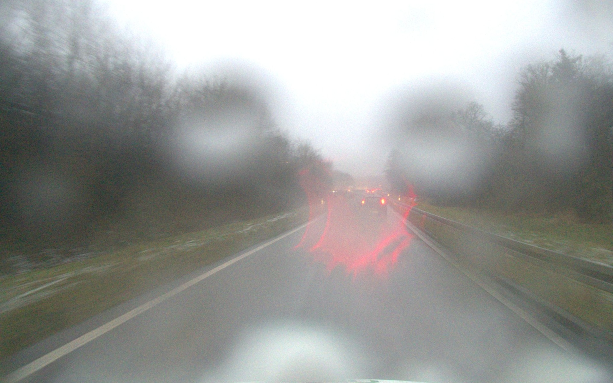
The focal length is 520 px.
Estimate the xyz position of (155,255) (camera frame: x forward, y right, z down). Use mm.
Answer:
(13297, -4028, 1652)

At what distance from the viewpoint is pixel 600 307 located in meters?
6.83

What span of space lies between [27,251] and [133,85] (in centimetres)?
920

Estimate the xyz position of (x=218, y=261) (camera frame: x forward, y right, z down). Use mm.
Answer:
(12230, -2201, 1649)

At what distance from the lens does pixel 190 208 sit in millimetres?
30006

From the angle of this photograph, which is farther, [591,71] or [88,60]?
[591,71]

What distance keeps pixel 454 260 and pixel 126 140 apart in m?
16.3

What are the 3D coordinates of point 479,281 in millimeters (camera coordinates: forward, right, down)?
(9640, 3131, 1670)

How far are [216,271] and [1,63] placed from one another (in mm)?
9232

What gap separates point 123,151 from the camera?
22.0 metres

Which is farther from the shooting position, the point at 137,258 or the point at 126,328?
the point at 137,258

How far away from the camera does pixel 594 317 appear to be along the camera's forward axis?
6617 millimetres

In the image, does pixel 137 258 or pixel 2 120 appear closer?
pixel 137 258

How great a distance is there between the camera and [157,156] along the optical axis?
85.3ft

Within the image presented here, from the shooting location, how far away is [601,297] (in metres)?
7.38

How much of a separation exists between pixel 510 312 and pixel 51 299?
6775mm

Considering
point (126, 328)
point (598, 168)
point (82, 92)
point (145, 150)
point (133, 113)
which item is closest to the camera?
point (126, 328)

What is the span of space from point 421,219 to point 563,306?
783 inches

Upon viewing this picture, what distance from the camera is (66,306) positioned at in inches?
280

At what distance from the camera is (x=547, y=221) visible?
30.7 meters

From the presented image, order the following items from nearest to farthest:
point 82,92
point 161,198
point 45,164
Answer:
1. point 45,164
2. point 82,92
3. point 161,198

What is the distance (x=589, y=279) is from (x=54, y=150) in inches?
585

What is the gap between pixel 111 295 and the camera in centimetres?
800
